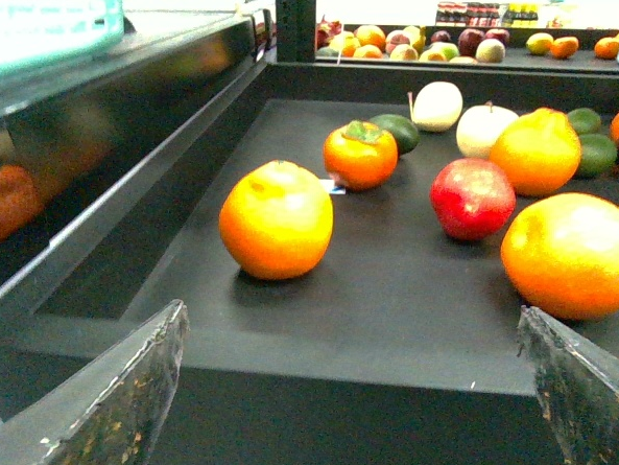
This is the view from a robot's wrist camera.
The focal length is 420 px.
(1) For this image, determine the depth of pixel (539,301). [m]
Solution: Close to 0.288 meters.
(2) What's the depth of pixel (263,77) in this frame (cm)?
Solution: The depth is 76.7 centimeters.
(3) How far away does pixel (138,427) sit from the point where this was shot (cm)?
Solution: Somewhere near 7.9 centimeters.
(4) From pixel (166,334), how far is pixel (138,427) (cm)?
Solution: The distance is about 1.8 centimeters.
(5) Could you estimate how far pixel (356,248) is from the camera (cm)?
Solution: Pixel (356,248) sits about 38.7 centimeters away.
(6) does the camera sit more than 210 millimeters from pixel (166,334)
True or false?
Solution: false
